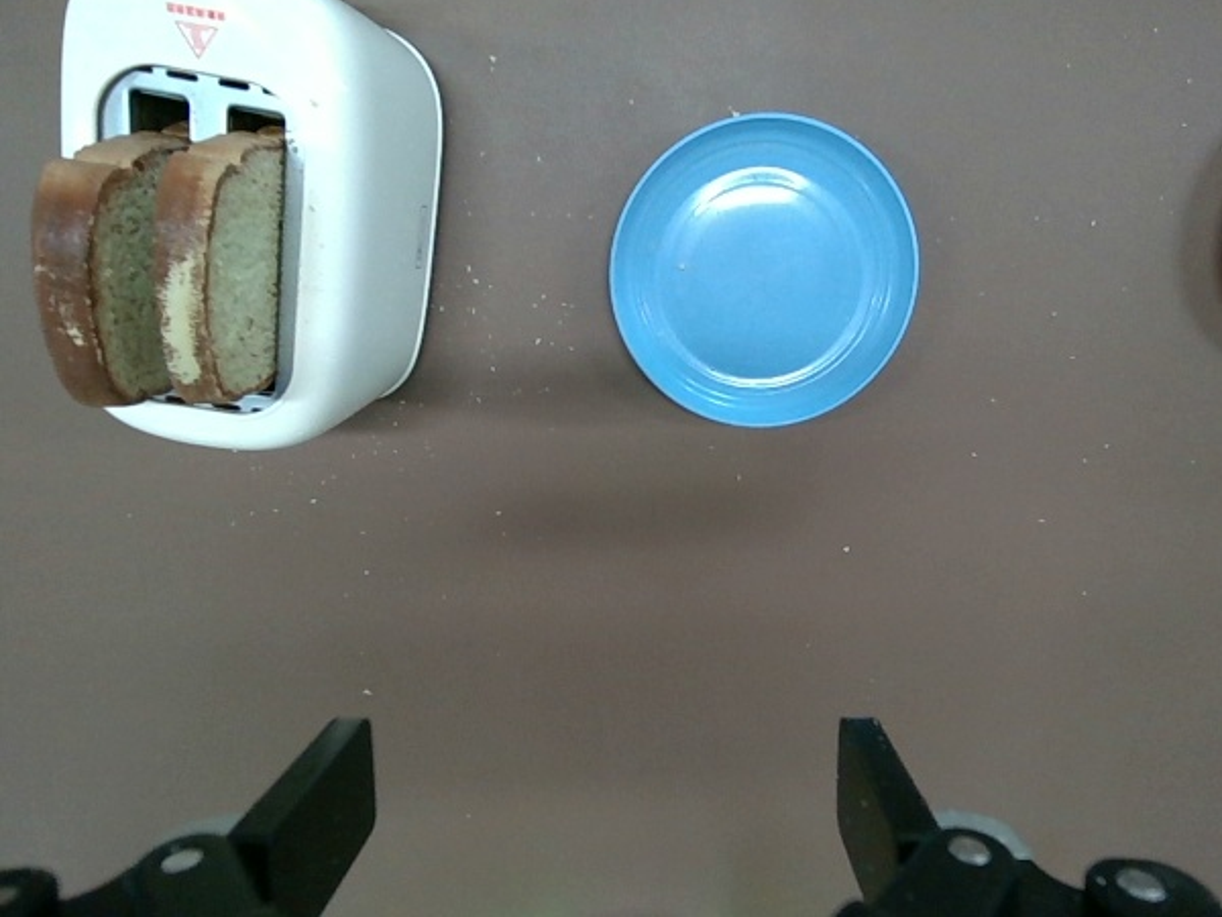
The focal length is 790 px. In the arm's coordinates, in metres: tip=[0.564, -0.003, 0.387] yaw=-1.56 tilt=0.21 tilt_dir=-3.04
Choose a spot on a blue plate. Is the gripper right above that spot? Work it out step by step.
Blue plate: at (766, 245)
Going straight down, the gripper lands at: (631, 356)
Error right in the picture ≈ 0.091 m
Error up in the picture ≈ 0.073 m
Picture right, in the arm's axes = (cos(yaw), sin(yaw)) = (cos(-1.56), sin(-1.56)) = (0.011, -1.000)
Picture up, in the arm's axes = (-sin(yaw), cos(yaw)) = (1.000, 0.011)
Move = error right × picture right + error up × picture up = 0.091 × (0.011, -1.000) + 0.073 × (1.000, 0.011) = (0.074, -0.090) m
Target = tip + move = (0.564, -0.003) + (0.074, -0.090) = (0.638, -0.093) m
Length of the move = √(0.074² + (-0.090)²) = 0.117 m
Lined up (within 0.02 m)? 0.117 ≥ 0.02, so no
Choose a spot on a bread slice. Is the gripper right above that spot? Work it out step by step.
Bread slice: at (225, 188)
Going straight down, the gripper lands at: (631, 356)
Error right in the picture ≈ -0.149 m
Error up in the picture ≈ 0.113 m
Picture right, in the arm's axes = (cos(yaw), sin(yaw)) = (cos(-1.56), sin(-1.56)) = (0.011, -1.000)
Picture up, in the arm's axes = (-sin(yaw), cos(yaw)) = (1.000, 0.011)
Move = error right × picture right + error up × picture up = -0.149 × (0.011, -1.000) + 0.113 × (1.000, 0.011) = (0.111, 0.150) m
Target = tip + move = (0.564, -0.003) + (0.111, 0.150) = (0.675, 0.147) m
Length of the move = √(0.111² + 0.150²) = 0.187 m
Lined up (within 0.02 m)? 0.187 ≥ 0.02, so no
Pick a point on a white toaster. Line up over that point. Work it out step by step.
White toaster: at (218, 41)
Going straight down, the gripper lands at: (631, 356)
Error right in the picture ≈ -0.170 m
Error up in the picture ≈ 0.174 m
Picture right, in the arm's axes = (cos(yaw), sin(yaw)) = (cos(-1.56), sin(-1.56)) = (0.011, -1.000)
Picture up, in the arm's axes = (-sin(yaw), cos(yaw)) = (1.000, 0.011)
Move = error right × picture right + error up × picture up = -0.170 × (0.011, -1.000) + 0.174 × (1.000, 0.011) = (0.172, 0.172) m
Target = tip + move = (0.564, -0.003) + (0.172, 0.172) = (0.736, 0.169) m
Length of the move = √(0.172² + 0.172²) = 0.243 m
Lined up to begin with (within 0.02 m)? 0.243 ≥ 0.02, so no
